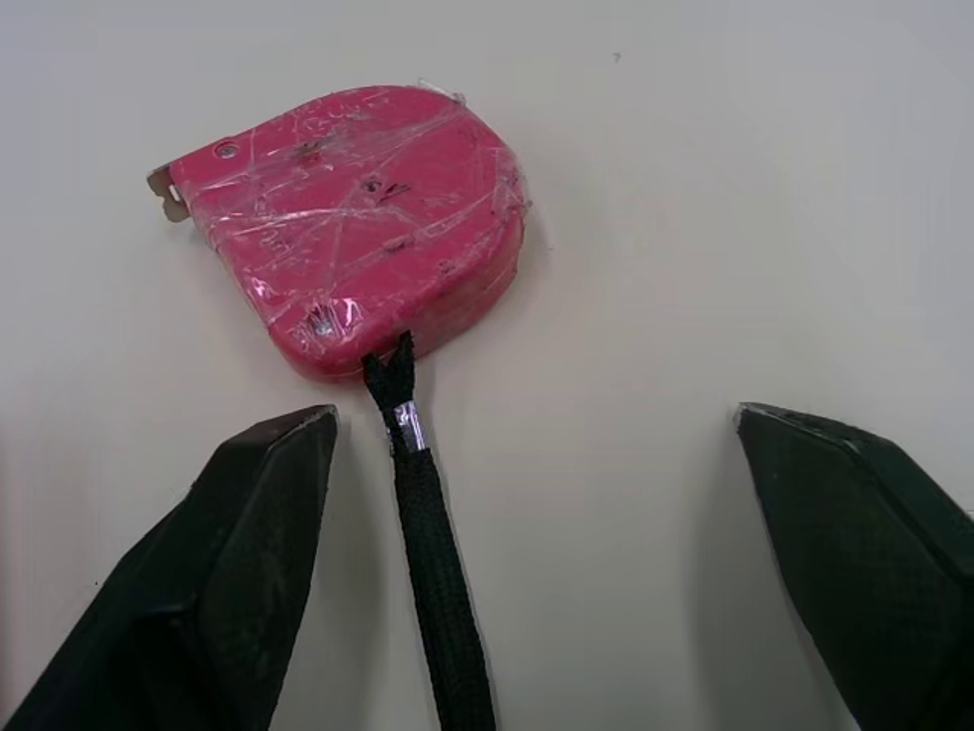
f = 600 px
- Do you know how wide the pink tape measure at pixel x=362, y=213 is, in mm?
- 56 millimetres
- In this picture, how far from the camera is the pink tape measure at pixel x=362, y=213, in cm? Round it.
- I'd say 11 centimetres.
